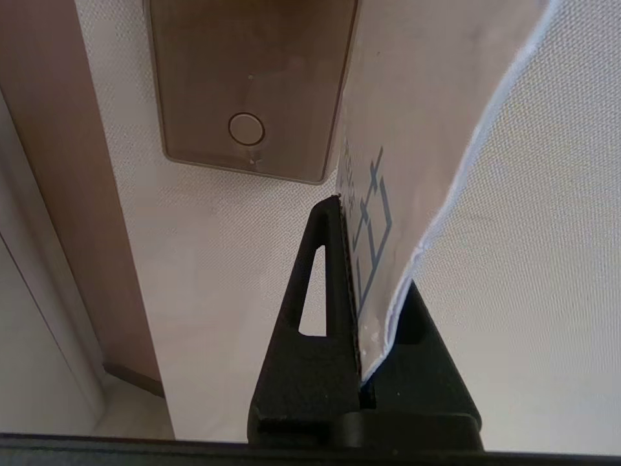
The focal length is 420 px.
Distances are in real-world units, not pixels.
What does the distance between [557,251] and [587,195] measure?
0.107 feet

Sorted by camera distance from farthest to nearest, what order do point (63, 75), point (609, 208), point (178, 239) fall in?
point (63, 75), point (178, 239), point (609, 208)

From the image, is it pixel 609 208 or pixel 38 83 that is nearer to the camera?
pixel 609 208

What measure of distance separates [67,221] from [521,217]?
655 millimetres

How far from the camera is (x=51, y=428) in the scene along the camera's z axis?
0.699m

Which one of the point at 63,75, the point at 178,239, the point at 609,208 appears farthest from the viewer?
the point at 63,75

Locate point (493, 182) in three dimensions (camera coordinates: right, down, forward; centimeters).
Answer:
(8.0, -2.2, 18.3)

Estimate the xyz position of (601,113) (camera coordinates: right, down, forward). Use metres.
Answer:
(0.108, -0.044, 0.154)

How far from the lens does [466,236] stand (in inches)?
8.09

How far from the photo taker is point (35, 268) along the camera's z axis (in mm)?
567

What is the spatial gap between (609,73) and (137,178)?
7.99 inches

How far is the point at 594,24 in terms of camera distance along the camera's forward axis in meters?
0.137

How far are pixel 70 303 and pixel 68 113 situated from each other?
314 mm

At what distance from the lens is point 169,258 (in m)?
0.243

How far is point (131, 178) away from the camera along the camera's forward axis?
0.208m

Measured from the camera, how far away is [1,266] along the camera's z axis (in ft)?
1.693

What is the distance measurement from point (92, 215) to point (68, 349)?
0.801ft

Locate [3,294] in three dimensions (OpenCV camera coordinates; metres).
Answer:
(-0.401, 0.081, 0.530)

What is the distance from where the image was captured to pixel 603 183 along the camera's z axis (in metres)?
0.170

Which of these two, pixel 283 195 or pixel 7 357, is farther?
pixel 7 357

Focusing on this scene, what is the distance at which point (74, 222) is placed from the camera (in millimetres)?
640

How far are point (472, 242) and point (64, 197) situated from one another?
0.594m

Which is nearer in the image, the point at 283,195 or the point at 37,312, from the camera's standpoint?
the point at 283,195
